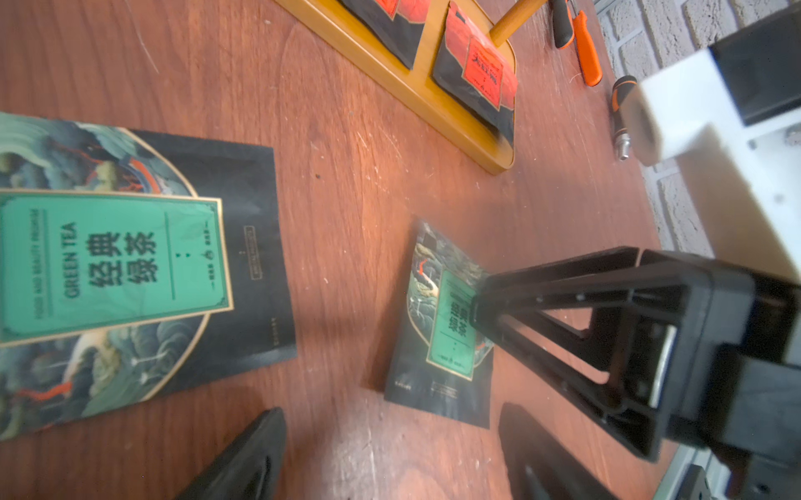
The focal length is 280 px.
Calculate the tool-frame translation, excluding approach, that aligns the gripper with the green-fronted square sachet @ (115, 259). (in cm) 8.2 centimetres to the left and 5.1 centimetres up.
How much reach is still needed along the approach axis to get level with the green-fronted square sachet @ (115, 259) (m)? ~0.011 metres.
